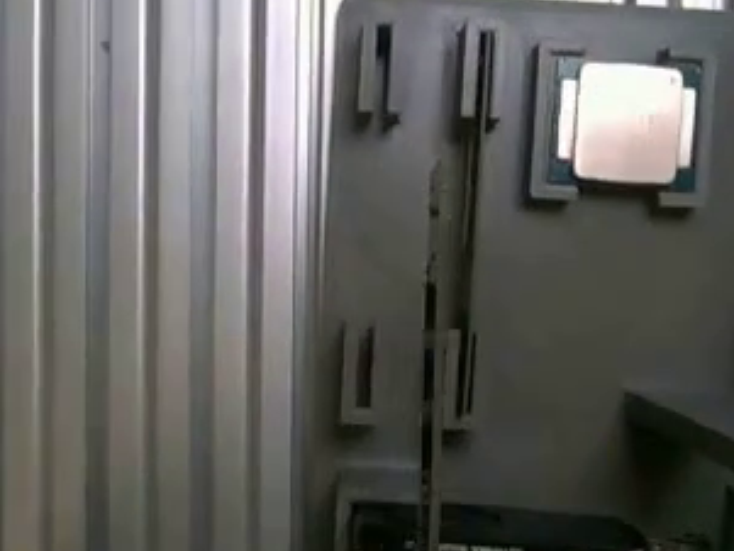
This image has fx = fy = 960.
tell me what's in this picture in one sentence a grey panel with raised slots and brackets, a processor chip sitting in the top right holder, a thin upright strip near the middle, and ridged silvery metal on the left.
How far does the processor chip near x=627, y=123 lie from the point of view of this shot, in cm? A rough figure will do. 35 cm
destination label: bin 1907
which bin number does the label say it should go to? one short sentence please it should go to bin 1907.
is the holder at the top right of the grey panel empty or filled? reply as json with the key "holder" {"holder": "filled"}
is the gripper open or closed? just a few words can't tell, no clear gripper fingers
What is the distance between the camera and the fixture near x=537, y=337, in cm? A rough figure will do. 36 cm
